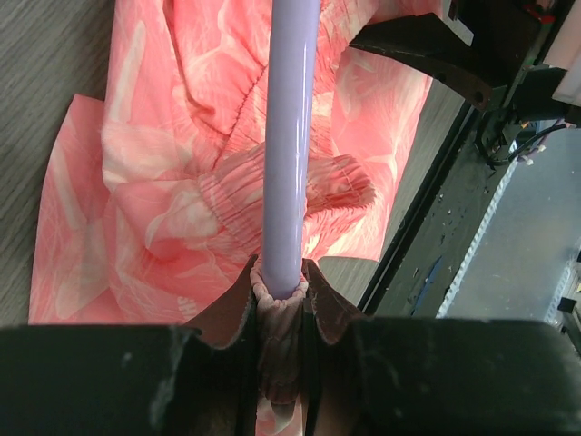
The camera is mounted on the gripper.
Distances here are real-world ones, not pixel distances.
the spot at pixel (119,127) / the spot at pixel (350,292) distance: 0.247m.
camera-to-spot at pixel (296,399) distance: 0.112m.
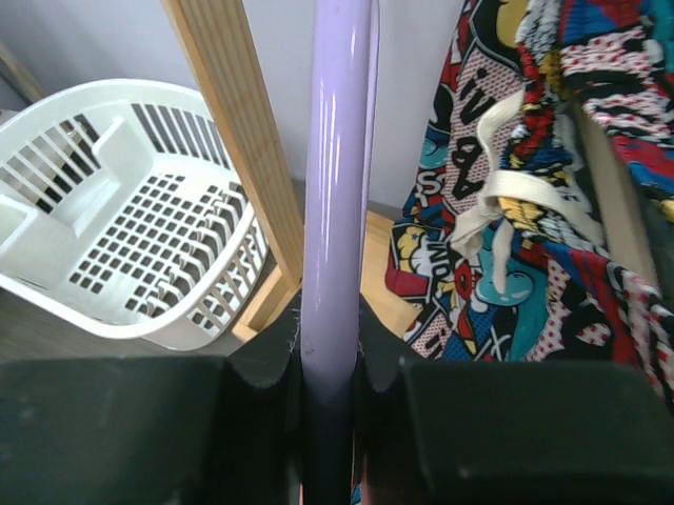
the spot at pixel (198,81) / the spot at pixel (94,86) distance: 0.435m.
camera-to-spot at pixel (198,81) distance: 0.263m.
